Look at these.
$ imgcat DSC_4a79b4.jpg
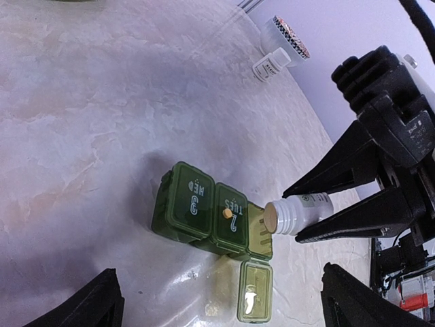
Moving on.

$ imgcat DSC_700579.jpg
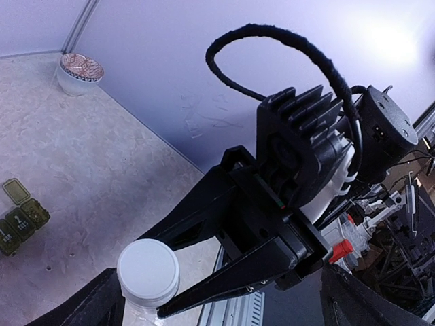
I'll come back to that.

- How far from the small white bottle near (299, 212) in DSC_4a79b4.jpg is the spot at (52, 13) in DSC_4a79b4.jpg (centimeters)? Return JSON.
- {"estimate_cm": 24.0}
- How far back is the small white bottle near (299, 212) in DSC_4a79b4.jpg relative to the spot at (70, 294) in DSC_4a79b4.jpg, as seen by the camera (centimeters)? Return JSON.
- {"estimate_cm": 6.6}
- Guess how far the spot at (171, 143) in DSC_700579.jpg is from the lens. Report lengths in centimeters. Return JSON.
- {"estimate_cm": 72.9}
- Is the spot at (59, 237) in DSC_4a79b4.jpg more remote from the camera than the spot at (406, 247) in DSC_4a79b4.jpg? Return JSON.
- {"estimate": false}
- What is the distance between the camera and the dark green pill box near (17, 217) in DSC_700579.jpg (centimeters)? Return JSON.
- {"estimate_cm": 22.0}
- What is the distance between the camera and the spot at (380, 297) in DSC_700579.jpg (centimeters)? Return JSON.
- {"estimate_cm": 5.9}
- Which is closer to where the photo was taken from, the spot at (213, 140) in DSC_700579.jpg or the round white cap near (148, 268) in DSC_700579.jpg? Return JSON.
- {"estimate": "round white cap near (148, 268) in DSC_700579.jpg"}
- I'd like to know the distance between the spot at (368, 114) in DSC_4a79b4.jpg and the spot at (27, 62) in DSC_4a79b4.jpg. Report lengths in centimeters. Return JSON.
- {"estimate_cm": 17.9}
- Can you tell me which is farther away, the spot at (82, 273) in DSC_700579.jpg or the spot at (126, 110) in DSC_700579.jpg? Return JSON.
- {"estimate": "spot at (126, 110) in DSC_700579.jpg"}
